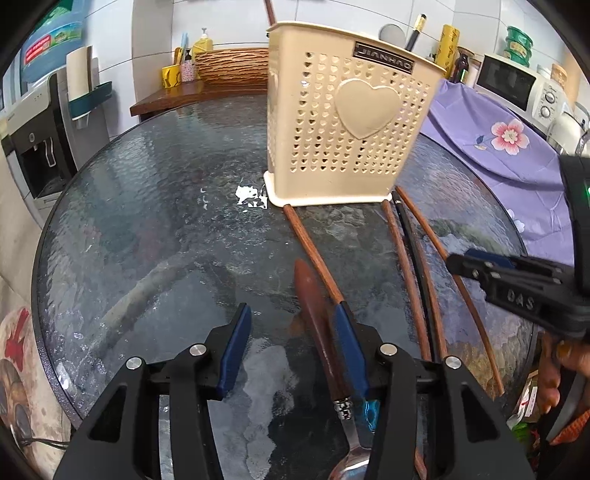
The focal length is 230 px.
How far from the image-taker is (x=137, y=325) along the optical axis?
0.119m

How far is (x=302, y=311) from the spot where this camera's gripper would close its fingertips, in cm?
1.3

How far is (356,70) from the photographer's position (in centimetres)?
11.6

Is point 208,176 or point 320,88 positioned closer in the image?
point 320,88

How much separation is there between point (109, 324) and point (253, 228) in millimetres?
140

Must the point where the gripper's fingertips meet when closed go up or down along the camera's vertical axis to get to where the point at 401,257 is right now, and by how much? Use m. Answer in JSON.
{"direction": "up", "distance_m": 0.027}

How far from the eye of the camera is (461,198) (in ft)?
0.913

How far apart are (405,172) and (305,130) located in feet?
0.701

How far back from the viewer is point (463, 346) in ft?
0.425

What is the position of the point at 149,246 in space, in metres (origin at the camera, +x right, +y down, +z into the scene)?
(-0.122, -0.002, 0.161)

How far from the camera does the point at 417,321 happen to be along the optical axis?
140mm

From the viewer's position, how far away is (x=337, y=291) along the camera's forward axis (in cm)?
14.8

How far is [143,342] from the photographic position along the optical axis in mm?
112

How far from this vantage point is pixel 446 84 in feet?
2.173

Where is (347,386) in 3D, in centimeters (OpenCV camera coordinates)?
(2.9, 7.7, 10.7)

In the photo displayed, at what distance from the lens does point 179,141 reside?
0.960ft

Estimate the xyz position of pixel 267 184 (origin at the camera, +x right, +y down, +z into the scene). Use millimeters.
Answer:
(-27, -65, 221)

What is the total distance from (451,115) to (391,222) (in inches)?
33.48

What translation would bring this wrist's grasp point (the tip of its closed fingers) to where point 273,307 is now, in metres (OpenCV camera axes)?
(-0.014, 0.003, 0.012)

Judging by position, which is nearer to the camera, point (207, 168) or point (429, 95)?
point (429, 95)

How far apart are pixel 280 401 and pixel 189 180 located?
228 millimetres

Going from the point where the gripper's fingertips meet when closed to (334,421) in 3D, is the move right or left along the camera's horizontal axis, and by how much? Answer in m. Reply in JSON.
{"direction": "right", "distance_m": 0.022}

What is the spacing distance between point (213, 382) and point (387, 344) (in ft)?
0.208

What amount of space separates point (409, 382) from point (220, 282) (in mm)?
130

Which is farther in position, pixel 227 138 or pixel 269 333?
pixel 227 138

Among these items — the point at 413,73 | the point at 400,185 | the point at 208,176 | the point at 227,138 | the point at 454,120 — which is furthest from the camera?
the point at 454,120

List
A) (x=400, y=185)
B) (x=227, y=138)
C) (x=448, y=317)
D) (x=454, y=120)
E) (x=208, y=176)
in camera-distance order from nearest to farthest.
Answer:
(x=448, y=317)
(x=208, y=176)
(x=400, y=185)
(x=227, y=138)
(x=454, y=120)
